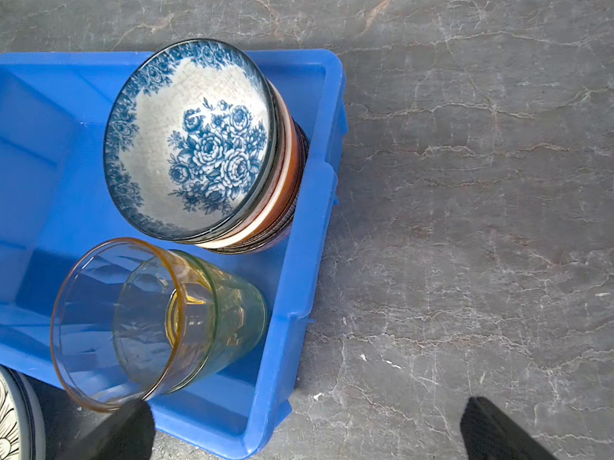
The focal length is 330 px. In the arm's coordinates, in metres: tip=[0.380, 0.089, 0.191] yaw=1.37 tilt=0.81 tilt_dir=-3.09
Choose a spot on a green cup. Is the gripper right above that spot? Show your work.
Green cup: at (236, 310)
Going straight down, the gripper lands at: (361, 375)
Error right in the picture ≈ -0.073 m
Error up in the picture ≈ 0.042 m
Picture right, in the arm's axes = (cos(yaw), sin(yaw)) = (cos(1.37), sin(1.37)) = (0.199, 0.980)
Picture up, in the arm's axes = (-sin(yaw), cos(yaw)) = (-0.980, 0.199)
Move = error right × picture right + error up × picture up = -0.073 × (0.199, 0.980) + 0.042 × (-0.980, 0.199) = (-0.056, -0.063) m
Target = tip + move = (0.380, 0.089) + (-0.056, -0.063) = (0.324, 0.026) m
Length of the move = √((-0.056)² + (-0.063)²) = 0.084 m
Lined up (within 0.02 m)? 0.084 ≥ 0.02, so no
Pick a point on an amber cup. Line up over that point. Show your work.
Amber cup: at (110, 320)
Going straight down, the gripper lands at: (361, 375)
Error right in the picture ≈ -0.140 m
Error up in the picture ≈ 0.035 m
Picture right, in the arm's axes = (cos(yaw), sin(yaw)) = (cos(1.37), sin(1.37)) = (0.199, 0.980)
Picture up, in the arm's axes = (-sin(yaw), cos(yaw)) = (-0.980, 0.199)
Move = error right × picture right + error up × picture up = -0.140 × (0.199, 0.980) + 0.035 × (-0.980, 0.199) = (-0.062, -0.130) m
Target = tip + move = (0.380, 0.089) + (-0.062, -0.130) = (0.318, -0.041) m
Length of the move = √((-0.062)² + (-0.130)²) = 0.144 m
Lined up before the move (within 0.02 m)? 0.144 ≥ 0.02, so no
